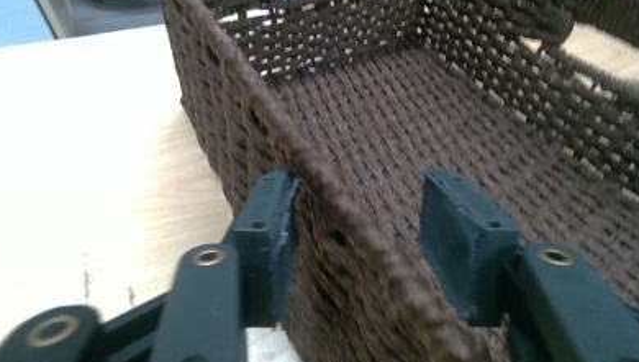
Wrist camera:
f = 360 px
<question>Can you tell me which is farther away, point 287,189 or point 567,105?</question>
<answer>point 567,105</answer>
<question>How far away from the viewer does point 405,99 sit (centimeters)? A rough figure will do.</question>
<answer>30 cm</answer>
<question>Camera-wise, point 66,221 or point 505,112, which is closer?</question>
<answer>point 66,221</answer>
<question>I need to know: is point 492,195 over 60 cm from the camera? Reply YES or NO.</question>
<answer>NO</answer>
<question>For this image, determine the depth of point 30,28. Answer in centimeters. A rough figure will do.</question>
<answer>114 cm</answer>
<question>Not the pixel distance, the real one: how far is point 30,28 from point 405,99 (centimeters)? A rough figure will do.</question>
<answer>138 cm</answer>
